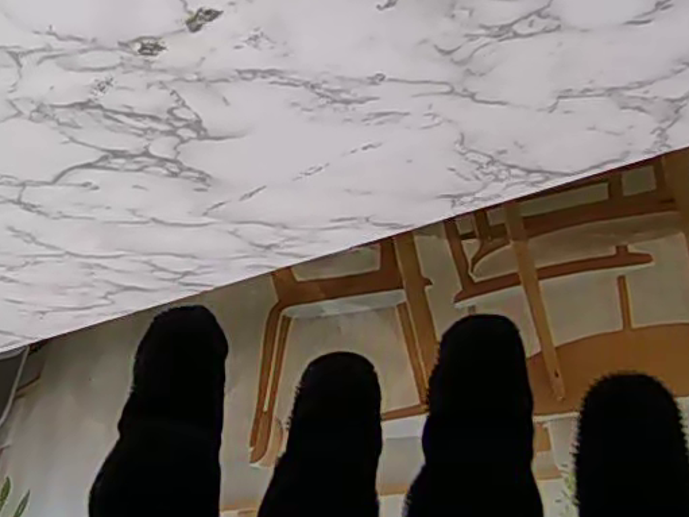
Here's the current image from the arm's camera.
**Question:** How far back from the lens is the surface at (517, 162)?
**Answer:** 417 millimeters.

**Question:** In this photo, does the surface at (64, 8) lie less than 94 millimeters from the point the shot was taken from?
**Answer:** No.

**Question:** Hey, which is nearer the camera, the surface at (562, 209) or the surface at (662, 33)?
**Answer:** The surface at (662, 33).

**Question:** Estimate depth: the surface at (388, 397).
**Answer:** 640 millimeters.

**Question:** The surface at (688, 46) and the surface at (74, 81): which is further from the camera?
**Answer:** The surface at (688, 46).

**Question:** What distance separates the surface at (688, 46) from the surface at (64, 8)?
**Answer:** 245 millimeters.

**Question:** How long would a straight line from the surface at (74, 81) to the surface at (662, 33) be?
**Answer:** 228 millimeters.

